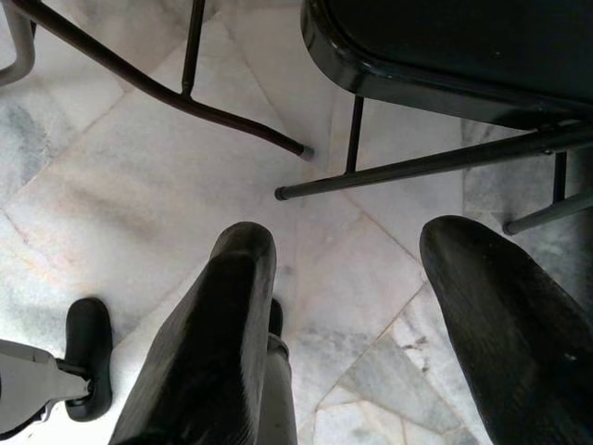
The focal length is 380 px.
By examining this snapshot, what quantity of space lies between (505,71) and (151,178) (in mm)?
579

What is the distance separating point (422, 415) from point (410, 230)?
1.064 feet

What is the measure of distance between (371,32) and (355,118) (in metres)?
0.27

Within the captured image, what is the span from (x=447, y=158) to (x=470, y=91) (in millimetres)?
154

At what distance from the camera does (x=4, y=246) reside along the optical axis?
0.65 m

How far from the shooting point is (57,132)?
67.9 centimetres

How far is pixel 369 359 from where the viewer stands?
656mm

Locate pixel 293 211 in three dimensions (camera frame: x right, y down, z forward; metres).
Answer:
(-0.008, -0.012, 0.680)

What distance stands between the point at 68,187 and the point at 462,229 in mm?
734

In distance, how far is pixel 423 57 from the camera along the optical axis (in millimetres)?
268

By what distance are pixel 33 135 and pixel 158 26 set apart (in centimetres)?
30.7

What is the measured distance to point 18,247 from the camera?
649 mm

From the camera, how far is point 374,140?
2.307 ft

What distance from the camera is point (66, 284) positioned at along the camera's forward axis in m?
0.64

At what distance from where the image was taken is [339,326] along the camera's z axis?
2.165 feet

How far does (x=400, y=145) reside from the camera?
70.5 centimetres

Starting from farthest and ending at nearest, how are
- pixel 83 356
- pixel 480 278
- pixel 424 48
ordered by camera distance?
pixel 83 356 → pixel 424 48 → pixel 480 278

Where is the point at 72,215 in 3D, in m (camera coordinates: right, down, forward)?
(-0.398, -0.005, 0.660)

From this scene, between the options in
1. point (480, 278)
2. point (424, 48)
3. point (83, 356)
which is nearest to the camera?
point (480, 278)

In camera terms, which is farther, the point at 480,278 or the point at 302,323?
the point at 302,323

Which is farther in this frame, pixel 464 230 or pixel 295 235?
pixel 295 235

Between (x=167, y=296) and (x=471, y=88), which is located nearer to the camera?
(x=471, y=88)

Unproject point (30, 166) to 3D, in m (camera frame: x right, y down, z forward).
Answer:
(-0.480, -0.094, 0.669)
